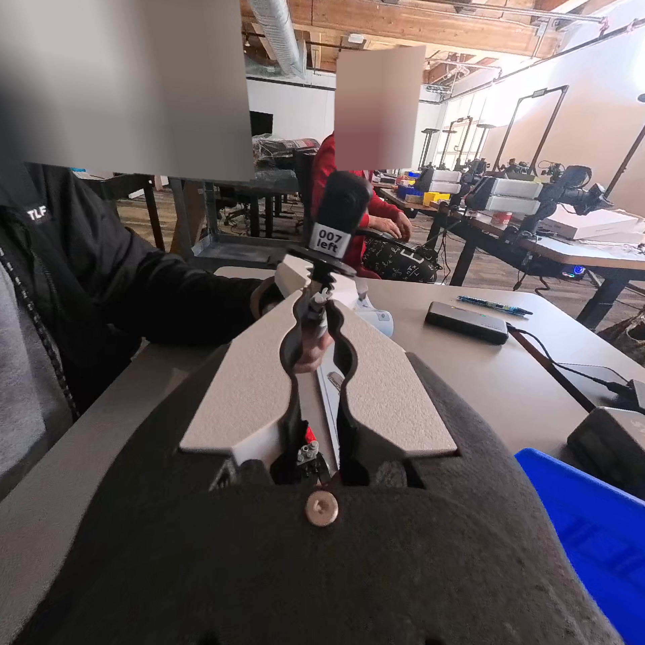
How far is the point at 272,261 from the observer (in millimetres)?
229

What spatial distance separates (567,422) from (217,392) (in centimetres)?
41.4

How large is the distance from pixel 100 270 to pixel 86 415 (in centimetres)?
16.8

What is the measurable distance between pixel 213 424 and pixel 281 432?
0.057ft

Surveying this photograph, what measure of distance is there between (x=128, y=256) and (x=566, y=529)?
0.50m

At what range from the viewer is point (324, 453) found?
26.2cm

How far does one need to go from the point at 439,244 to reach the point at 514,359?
3.59m

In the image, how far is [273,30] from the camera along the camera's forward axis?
155.67 inches

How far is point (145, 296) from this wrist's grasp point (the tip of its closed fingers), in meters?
0.31

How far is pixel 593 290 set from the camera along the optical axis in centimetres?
318.6

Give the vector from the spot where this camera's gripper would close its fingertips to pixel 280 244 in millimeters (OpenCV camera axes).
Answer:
(-393, -708, 2362)

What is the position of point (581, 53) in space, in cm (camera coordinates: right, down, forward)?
(373.7, -387.8, 390.2)

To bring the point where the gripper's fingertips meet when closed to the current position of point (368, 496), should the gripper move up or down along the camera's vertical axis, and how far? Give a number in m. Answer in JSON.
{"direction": "down", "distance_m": 0.049}

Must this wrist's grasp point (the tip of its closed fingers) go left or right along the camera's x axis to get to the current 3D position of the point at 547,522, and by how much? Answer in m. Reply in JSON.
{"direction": "right", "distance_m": 0.046}

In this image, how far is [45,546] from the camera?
18.7 centimetres

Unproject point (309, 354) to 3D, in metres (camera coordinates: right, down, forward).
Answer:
(-0.013, 0.031, 0.262)

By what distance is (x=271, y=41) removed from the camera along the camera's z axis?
14.211 ft

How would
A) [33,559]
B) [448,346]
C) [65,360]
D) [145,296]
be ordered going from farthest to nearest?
[448,346] → [145,296] → [65,360] → [33,559]

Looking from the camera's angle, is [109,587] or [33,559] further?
[33,559]

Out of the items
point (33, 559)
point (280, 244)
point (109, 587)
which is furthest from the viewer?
point (280, 244)

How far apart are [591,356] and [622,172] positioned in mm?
4520

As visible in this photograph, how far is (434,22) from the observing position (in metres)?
4.30

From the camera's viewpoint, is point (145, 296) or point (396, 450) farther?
point (145, 296)

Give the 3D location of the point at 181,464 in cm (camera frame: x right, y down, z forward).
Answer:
(-3.2, 3.2, 6.1)

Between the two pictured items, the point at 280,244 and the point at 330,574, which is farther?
the point at 280,244

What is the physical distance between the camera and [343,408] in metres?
0.08

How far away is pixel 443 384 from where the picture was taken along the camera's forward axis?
3.28 inches
